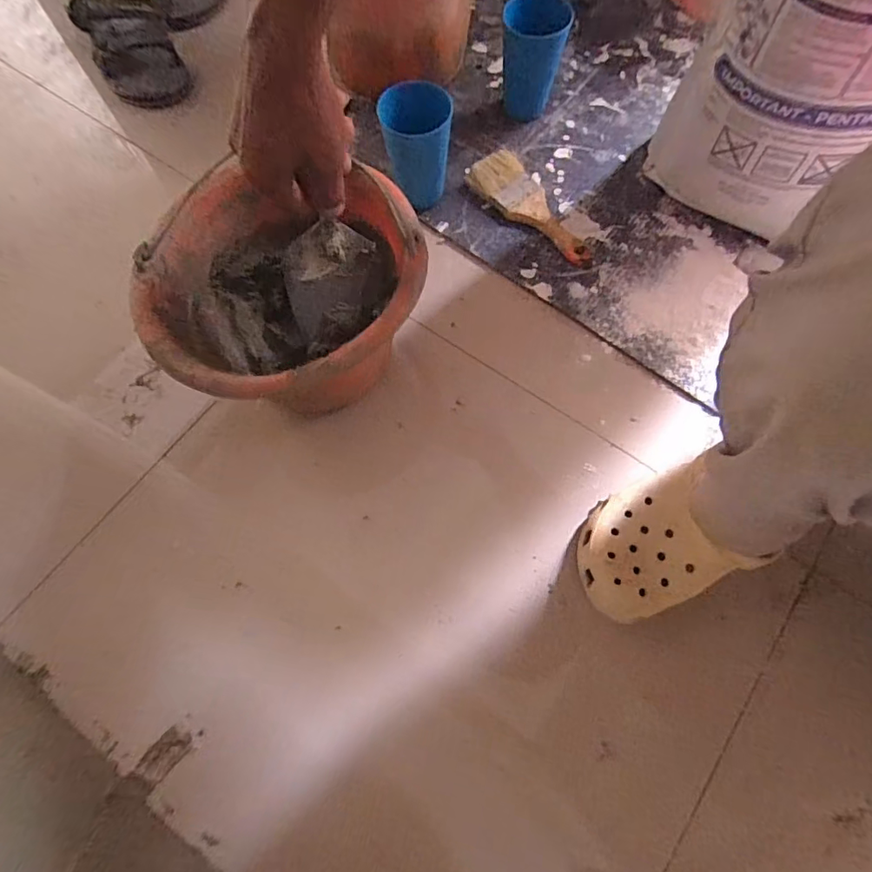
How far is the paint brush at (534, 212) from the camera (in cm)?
63.8
